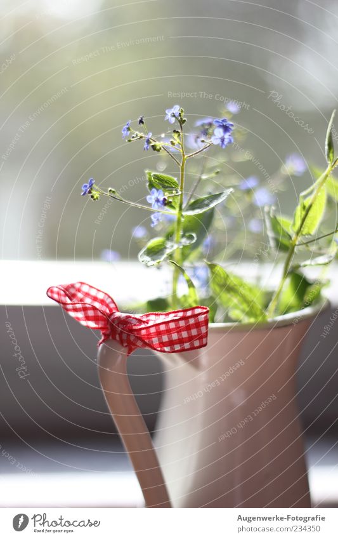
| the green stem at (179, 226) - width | 0.3 cm |
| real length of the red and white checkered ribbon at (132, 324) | 8.7 cm |
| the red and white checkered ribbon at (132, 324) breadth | 2.0 cm |
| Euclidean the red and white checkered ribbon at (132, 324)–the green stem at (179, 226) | 6.0 cm |
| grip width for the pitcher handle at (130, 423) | 1.4 cm |
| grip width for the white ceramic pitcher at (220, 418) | 9.6 cm |
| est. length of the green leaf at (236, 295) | 4.6 cm |
